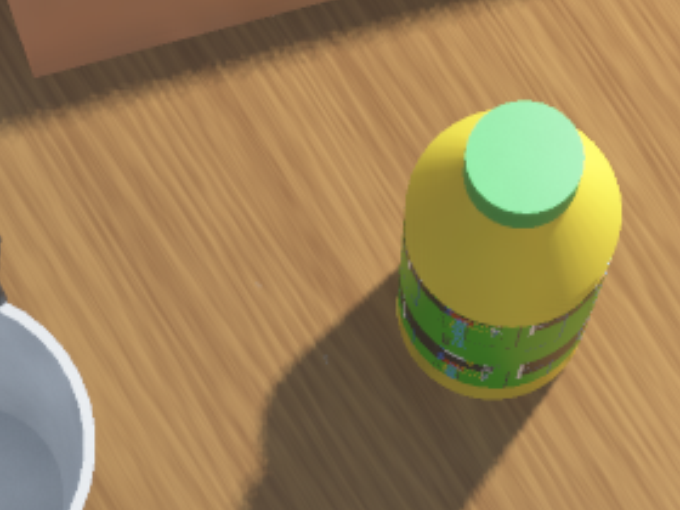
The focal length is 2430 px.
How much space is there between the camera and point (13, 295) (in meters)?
0.757

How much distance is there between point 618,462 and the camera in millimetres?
741

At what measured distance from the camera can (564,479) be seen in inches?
29.13

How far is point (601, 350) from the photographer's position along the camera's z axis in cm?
75.1

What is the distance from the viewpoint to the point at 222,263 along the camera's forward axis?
2.492 ft
